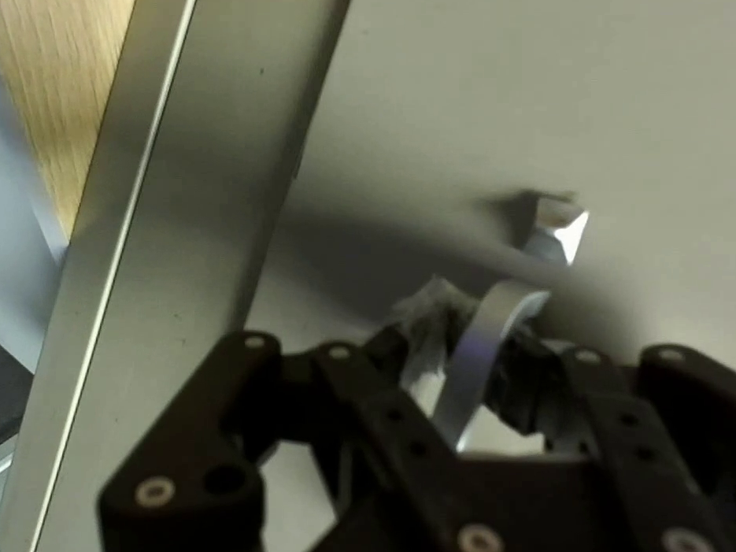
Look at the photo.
**Estimate the camera's range to the handle seen at 477,361. A rough figure will do.**
Close to 14 centimetres.

**Estimate the camera's range to the spot at 650,426. A rough figure will do.**
Close to 10 centimetres.

**Estimate the camera's range to the spot at 389,347. A rough figure will do.**
Close to 13 centimetres.

**Estimate the camera's range to the spot at 358,356. A rough figure will do.**
Close to 12 centimetres.

**Estimate the camera's range to the spot at 681,364. A rough figure will do.**
Close to 12 centimetres.

**Estimate the camera's range to the spot at 405,168. A rough figure will do.**
Close to 19 centimetres.

**Need to know how much deeper the spot at 86,485 is than the spot at 461,276. A rough figure will do.**
The gap is 10 centimetres.

